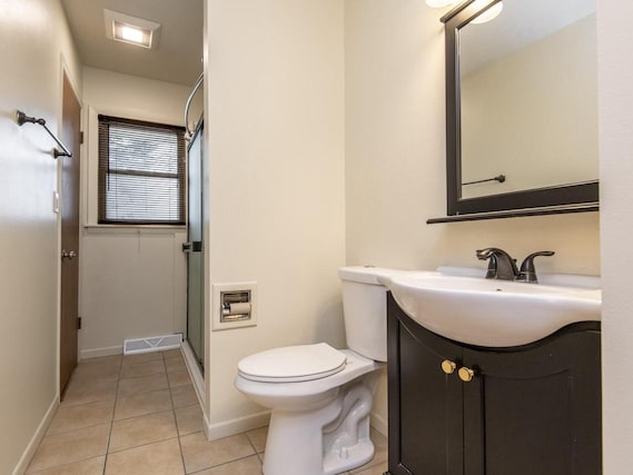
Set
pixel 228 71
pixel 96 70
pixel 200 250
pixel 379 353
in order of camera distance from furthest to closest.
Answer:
pixel 96 70, pixel 200 250, pixel 228 71, pixel 379 353

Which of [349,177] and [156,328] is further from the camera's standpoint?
[156,328]

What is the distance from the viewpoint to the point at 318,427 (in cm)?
128

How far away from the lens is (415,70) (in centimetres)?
141

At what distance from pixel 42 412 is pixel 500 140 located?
2.32 metres

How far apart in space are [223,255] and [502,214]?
1.18m

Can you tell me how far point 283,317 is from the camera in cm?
171

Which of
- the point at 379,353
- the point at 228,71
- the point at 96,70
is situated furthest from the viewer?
the point at 96,70

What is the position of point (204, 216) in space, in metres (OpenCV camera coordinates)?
(-0.62, -0.12, 1.78)

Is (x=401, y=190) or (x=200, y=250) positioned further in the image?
(x=200, y=250)

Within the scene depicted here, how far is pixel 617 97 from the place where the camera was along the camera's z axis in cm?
45

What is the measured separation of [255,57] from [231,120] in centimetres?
36

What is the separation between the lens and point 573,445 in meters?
0.65

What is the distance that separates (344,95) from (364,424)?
172cm

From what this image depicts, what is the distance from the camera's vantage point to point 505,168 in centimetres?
108

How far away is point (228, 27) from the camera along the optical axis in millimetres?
1581

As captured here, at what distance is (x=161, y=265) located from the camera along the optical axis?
9.33 ft

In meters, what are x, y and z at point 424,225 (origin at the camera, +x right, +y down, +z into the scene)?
(0.45, -0.05, 1.37)

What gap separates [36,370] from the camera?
148 cm

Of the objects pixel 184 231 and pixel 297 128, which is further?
pixel 184 231

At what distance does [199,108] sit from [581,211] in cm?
296

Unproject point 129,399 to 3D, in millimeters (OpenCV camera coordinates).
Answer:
(-1112, 965, 1912)

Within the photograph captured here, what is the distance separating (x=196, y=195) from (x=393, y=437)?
198 cm
